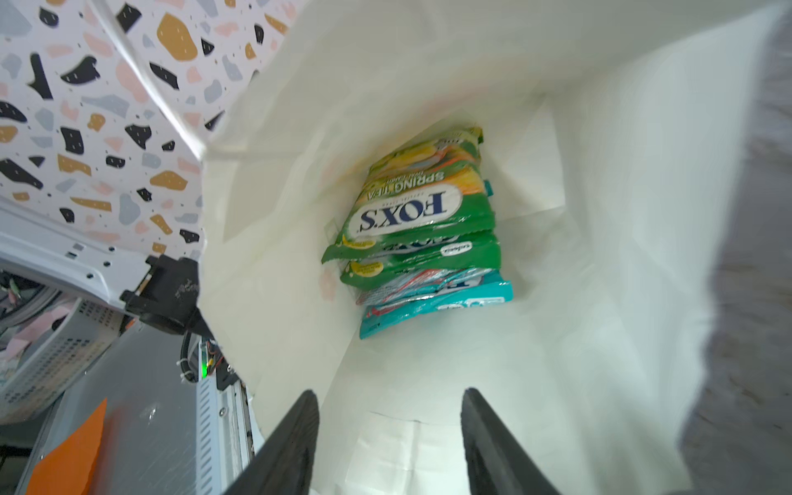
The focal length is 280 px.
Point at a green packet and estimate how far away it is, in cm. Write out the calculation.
Position in the image: (474, 251)
Opposite edges: (341, 274), (499, 249)
Size in the image = sqrt((499 - 341)^2 + (274 - 249)^2) = 160 px
Actual size ≈ 13.5 cm
Depth = focal length * actual size / size in the image = 280 * 13.5 / 160 = 23.6 cm
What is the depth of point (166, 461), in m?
0.374
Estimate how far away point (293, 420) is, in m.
0.077
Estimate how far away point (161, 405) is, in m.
0.443
